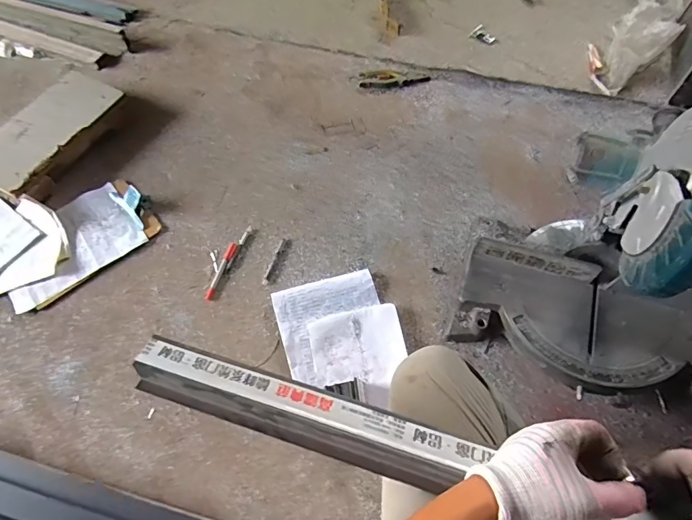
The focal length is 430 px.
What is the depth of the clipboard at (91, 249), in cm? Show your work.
Edge pixels: (9, 299), (148, 210)
True size ≈ 36.5 cm
Size in pixels = √((148 - 9)² + (299 - 210)²) = 165 px
Depth = focal length · true size / size in pixels = 430 · 36.5 / 165 = 95.1 cm
